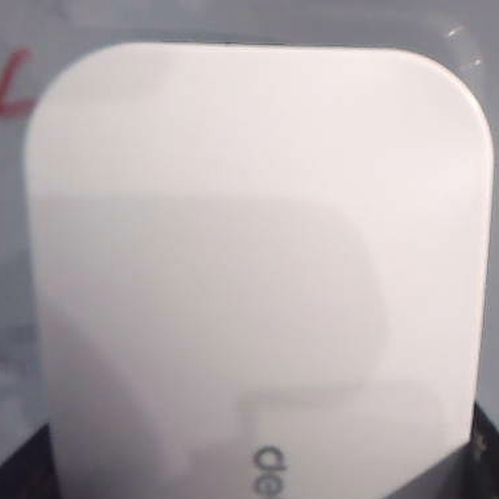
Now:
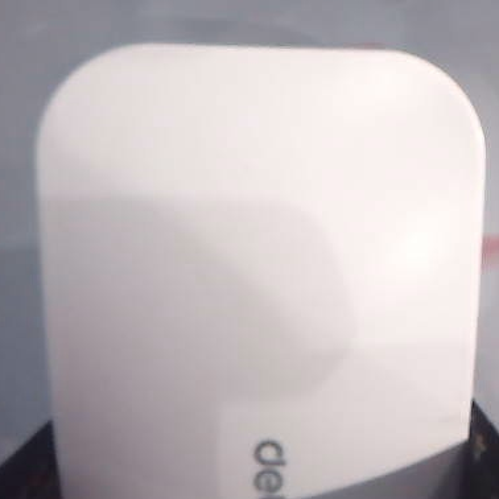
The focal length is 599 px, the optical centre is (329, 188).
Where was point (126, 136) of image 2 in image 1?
moved
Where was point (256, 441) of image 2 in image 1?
moved
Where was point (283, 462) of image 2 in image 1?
moved
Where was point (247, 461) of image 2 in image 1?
moved
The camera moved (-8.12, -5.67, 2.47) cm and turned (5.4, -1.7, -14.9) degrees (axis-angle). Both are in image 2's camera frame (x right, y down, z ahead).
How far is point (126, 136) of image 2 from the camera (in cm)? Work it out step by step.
In image 1: it moved, so can't triangulate
Depth by eye ≈ 8.4 cm
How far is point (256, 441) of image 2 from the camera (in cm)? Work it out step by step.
In image 1: it moved, so can't triangulate
Depth by eye ≈ 9.0 cm
